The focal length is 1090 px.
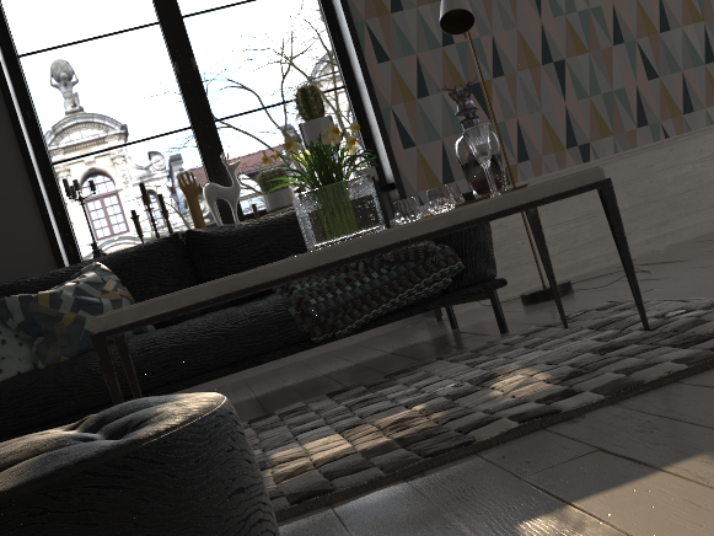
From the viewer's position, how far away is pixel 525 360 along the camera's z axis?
10.5 feet

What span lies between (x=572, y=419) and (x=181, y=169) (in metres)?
34.9

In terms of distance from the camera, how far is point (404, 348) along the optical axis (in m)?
4.90

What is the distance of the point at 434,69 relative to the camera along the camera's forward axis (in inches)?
236

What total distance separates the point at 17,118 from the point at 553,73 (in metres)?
2.86

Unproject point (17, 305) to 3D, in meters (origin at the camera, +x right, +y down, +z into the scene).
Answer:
(-1.27, 0.14, 4.21)

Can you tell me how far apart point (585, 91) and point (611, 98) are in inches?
6.3

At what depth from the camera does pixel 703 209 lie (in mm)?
6183

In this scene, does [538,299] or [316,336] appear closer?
[316,336]

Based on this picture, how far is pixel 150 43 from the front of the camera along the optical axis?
36.4 meters

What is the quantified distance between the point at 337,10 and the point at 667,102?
6.45 ft

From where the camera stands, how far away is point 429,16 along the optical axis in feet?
19.6

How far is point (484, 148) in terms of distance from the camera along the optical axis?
3277 mm

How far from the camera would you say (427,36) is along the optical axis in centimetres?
599

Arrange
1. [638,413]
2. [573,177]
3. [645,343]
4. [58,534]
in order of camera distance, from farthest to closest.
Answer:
[573,177]
[645,343]
[638,413]
[58,534]

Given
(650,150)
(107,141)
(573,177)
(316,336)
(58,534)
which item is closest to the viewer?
(58,534)

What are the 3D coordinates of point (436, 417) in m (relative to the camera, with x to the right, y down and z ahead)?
(0.20, 0.37, 2.69)

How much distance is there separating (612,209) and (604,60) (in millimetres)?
3365

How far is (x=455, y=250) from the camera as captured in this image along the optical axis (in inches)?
169

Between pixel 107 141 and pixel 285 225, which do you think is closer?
pixel 285 225

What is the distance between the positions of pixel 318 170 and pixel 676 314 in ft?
3.73

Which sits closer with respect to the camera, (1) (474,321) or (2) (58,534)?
(2) (58,534)

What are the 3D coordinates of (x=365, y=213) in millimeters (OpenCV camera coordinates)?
(26, -159, 3178)
